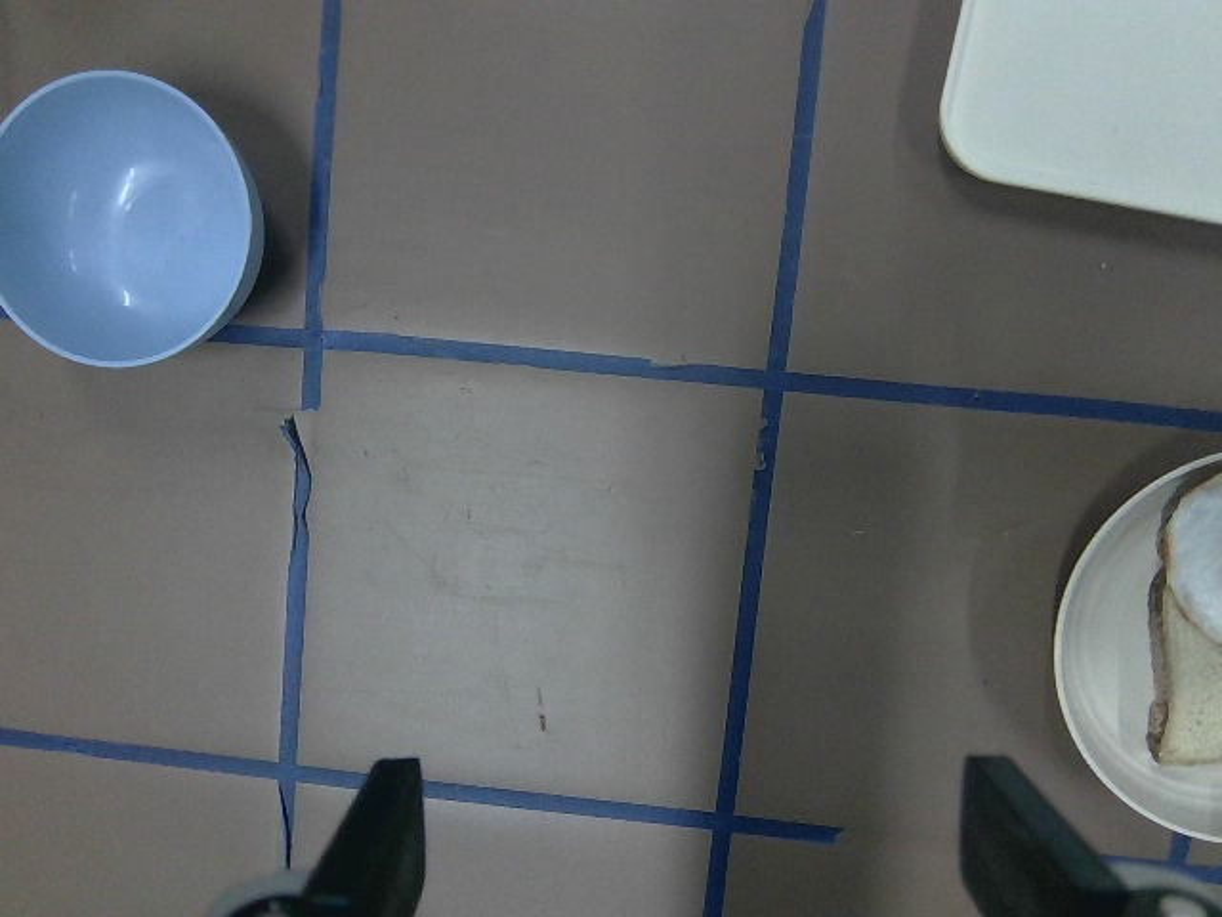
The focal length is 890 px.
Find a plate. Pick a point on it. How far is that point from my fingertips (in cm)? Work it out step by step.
Where the fingertips would meet: pixel (684, 779), depth ≈ 16.0 cm
Plate: pixel (1100, 648), depth ≈ 45.2 cm
Forward = object depth - fingertip depth = 45.2 - 16.0 = 29.2 cm
Right of the fingertips ≈ 23.5 cm
Down from the fingertips ≈ 3.8 cm
Total distance = √(forward² + right² + down²) = √(29.2² + 23.5² + 3.8²) = 37.7 cm
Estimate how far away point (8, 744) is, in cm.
49.7
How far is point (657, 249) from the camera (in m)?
0.452
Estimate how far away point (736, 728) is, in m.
0.475
